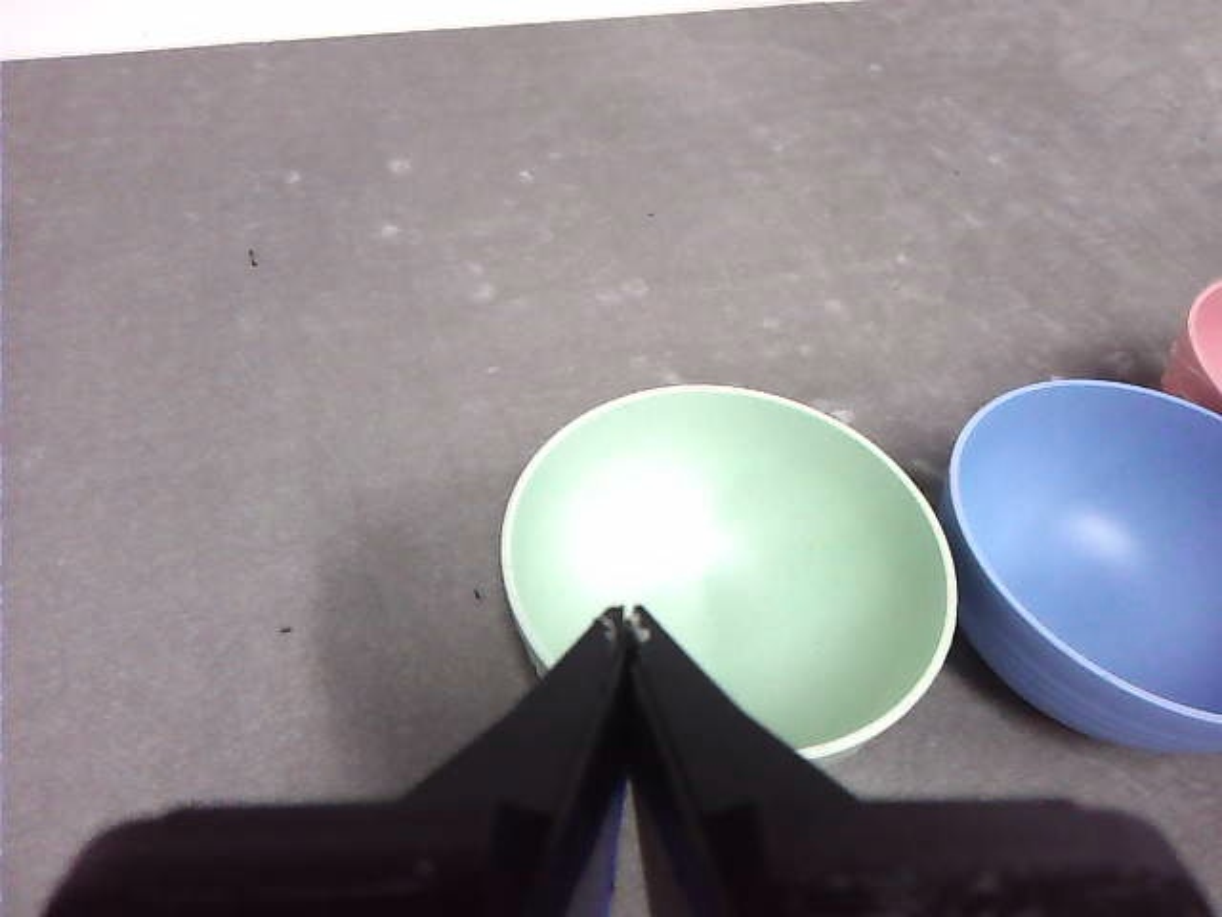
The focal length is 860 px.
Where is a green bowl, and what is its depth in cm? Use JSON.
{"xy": [732, 511], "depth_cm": 36.3}
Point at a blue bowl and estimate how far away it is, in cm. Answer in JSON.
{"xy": [1079, 511], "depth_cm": 38.5}
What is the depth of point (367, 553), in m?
0.368
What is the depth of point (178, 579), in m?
0.353
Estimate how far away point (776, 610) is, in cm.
34.7
